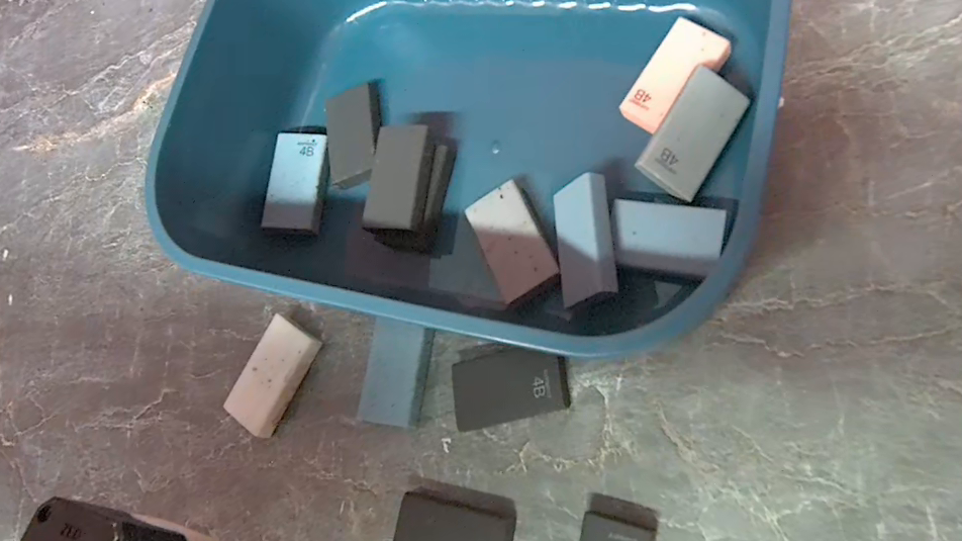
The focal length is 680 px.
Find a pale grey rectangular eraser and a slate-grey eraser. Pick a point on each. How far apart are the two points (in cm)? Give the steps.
Pale grey rectangular eraser: pixel (688, 142), depth ≈ 26.0 cm
Slate-grey eraser: pixel (352, 108), depth ≈ 32.4 cm
Difference in the image plane ≈ 14.9 cm
Depth difference = 32.4 - 26.0 = 6.4 cm
Distance = √(difference in the image plane² + depth difference²) = √(14.9² + 6.4²) = 16.2 cm
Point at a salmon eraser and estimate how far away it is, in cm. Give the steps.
Location: (688, 49)
Edges: (642, 129), (708, 29)
Apparent size = √((708 - 642)² + (129 - 29)²) = 120 px
True size ≈ 4.7 cm
Depth = focal length · true size / apparent size = 680 · 4.7 / 120 = 26.6 cm
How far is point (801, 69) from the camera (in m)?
0.272
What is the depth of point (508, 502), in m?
0.259
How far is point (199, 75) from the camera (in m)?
0.294
